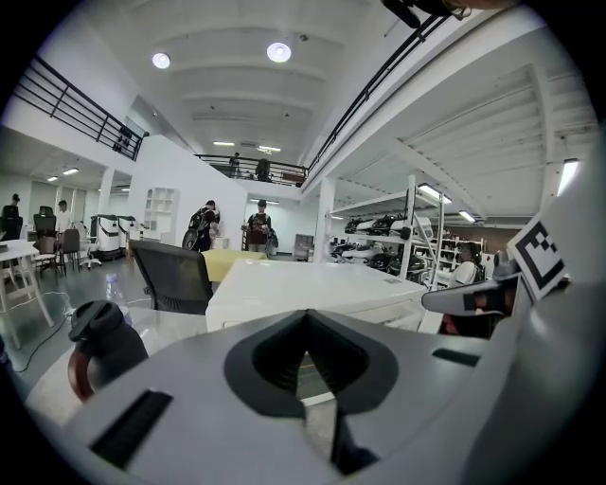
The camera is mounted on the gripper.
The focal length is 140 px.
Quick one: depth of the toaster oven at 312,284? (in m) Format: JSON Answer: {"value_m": 0.24}
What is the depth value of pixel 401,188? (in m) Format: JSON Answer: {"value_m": 3.45}
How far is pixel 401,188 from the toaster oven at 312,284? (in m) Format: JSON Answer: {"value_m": 4.53}
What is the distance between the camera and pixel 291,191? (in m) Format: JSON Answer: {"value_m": 5.52}
